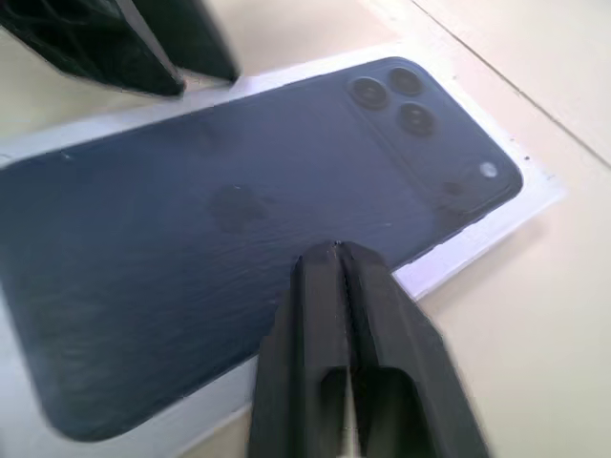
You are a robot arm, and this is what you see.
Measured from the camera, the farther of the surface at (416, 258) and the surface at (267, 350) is the surface at (416, 258).
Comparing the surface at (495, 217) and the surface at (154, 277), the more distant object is the surface at (495, 217).
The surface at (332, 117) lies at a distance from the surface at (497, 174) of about 6.0 centimeters.
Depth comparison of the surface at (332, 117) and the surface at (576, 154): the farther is the surface at (576, 154).
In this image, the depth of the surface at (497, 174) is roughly 12.9 centimeters.
